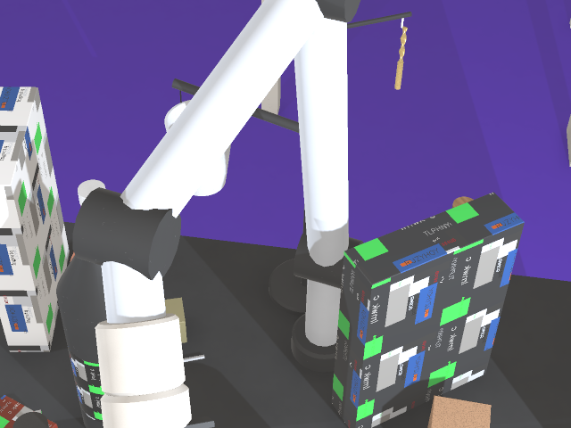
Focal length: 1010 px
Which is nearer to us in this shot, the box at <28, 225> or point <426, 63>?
box at <28, 225>
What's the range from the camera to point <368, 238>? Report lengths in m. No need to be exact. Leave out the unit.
2.7
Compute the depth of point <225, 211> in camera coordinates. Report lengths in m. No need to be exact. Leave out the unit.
2.8
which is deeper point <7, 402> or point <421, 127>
point <421, 127>
